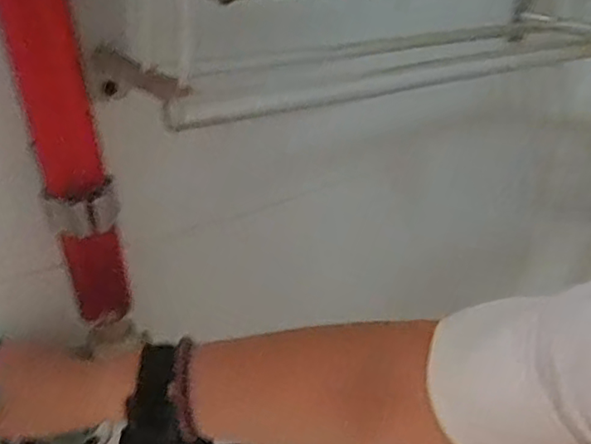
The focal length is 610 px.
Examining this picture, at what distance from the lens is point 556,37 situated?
0.757 meters

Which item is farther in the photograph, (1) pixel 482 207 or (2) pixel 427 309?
(2) pixel 427 309

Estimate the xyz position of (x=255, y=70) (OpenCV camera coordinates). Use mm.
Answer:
(-33, -111, 472)

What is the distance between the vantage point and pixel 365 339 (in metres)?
0.413

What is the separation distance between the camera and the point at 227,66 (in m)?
0.454

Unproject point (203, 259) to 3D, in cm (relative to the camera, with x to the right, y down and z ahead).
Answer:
(-17.5, 7.3, 111.0)

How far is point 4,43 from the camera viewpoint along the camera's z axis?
364 mm

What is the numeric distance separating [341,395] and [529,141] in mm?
576

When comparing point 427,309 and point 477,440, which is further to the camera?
point 427,309

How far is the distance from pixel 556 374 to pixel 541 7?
0.504m

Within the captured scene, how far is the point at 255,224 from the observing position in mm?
1040

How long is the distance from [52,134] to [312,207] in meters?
0.621

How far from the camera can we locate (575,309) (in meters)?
0.328

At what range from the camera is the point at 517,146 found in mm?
870

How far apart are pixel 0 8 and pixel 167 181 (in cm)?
65.6

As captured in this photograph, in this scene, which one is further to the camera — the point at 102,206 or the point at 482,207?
the point at 482,207

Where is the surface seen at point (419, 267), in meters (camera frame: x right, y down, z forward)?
(0.206, 0.084, 1.061)

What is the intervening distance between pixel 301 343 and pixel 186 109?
0.588 feet

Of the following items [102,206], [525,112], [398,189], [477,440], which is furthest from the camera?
[398,189]

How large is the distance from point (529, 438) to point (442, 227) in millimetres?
689

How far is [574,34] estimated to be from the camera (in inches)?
29.83

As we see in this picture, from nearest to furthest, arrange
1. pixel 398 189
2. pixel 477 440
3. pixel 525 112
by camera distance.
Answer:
pixel 477 440
pixel 525 112
pixel 398 189

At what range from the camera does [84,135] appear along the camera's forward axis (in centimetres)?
40.2
